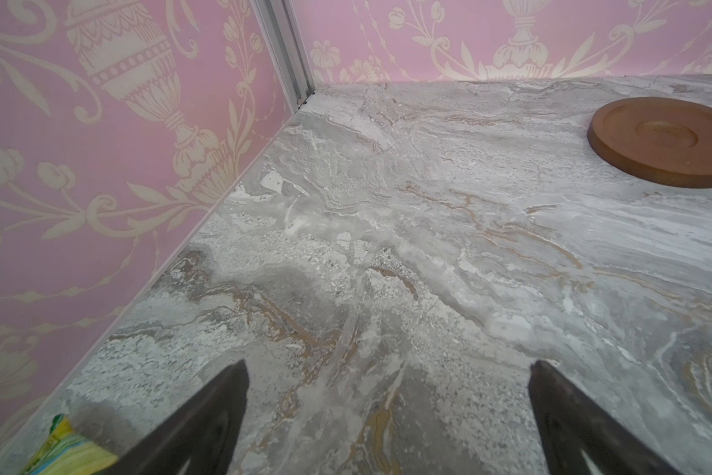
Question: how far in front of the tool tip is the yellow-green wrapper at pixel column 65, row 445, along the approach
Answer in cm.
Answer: 1.2 cm

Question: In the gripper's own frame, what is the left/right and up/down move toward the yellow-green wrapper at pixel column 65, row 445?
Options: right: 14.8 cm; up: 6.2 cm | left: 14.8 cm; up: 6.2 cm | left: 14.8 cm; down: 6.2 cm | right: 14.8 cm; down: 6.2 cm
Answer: left: 14.8 cm; down: 6.2 cm

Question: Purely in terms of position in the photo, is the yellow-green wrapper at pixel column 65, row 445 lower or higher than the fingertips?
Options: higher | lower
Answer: lower

